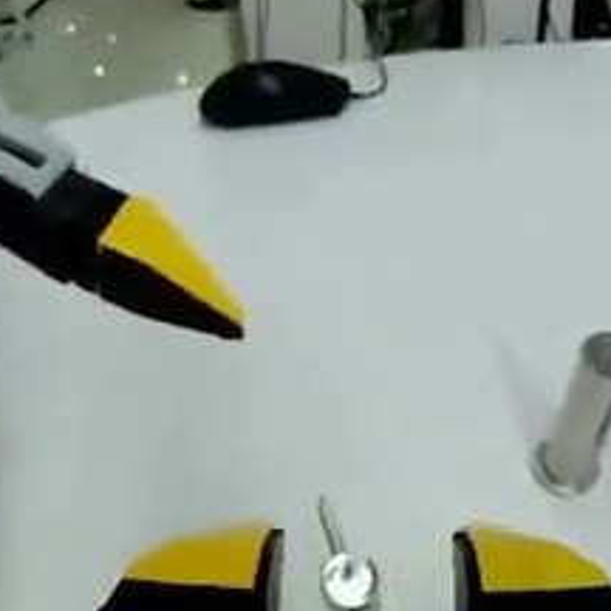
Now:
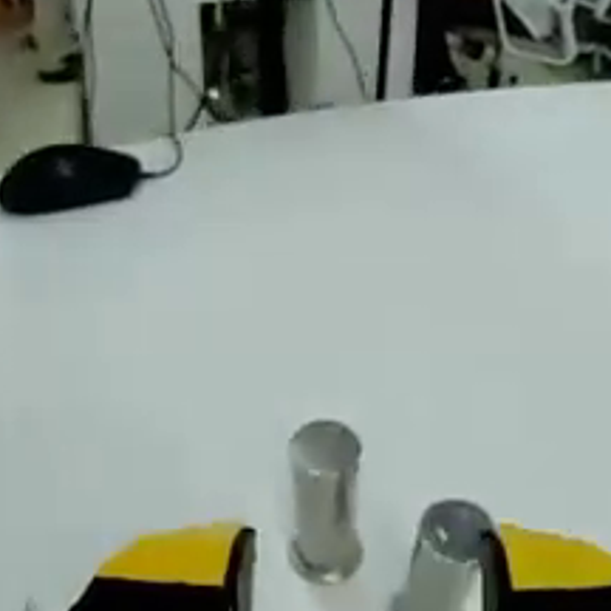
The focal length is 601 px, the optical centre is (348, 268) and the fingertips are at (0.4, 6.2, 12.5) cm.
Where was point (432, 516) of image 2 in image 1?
out of view
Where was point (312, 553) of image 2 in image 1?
[555, 464]
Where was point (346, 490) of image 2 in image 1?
out of view
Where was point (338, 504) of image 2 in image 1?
[608, 411]
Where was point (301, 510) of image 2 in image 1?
[567, 412]
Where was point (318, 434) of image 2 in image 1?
[600, 344]
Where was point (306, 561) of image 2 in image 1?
[549, 472]
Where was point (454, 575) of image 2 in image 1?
out of view
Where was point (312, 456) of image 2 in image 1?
[596, 361]
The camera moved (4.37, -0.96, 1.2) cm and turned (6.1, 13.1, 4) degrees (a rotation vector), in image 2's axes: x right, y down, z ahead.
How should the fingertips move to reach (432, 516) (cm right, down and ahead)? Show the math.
Match in image 1: out of view, so can't triangulate
Estimated depth ≈ 13.9 cm
Right of the camera ≈ 2.1 cm
Down from the camera ≈ 6.1 cm
Offset = (right, down, depth) − fingertips = (2.1, 6.1, 13.9) − (0.4, 6.2, 12.5) = (1.7, -0.1, 1.4) cm
If I closed now, would that point be between the fingertips? maybe
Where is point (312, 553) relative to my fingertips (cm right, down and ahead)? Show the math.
Match in image 1: (555, 464)
Lens distortion: too large to triangulate
Estimated depth ≈ 17.8 cm
Right of the camera ≈ -1.1 cm
Down from the camera ≈ 9.2 cm
Offset = (right, down, depth) − fingertips = (-1.1, 9.2, 17.8) − (0.4, 6.2, 12.5) = (-1.5, 3.0, 5.3) cm
If I closed now, would that point be between the fingertips? no
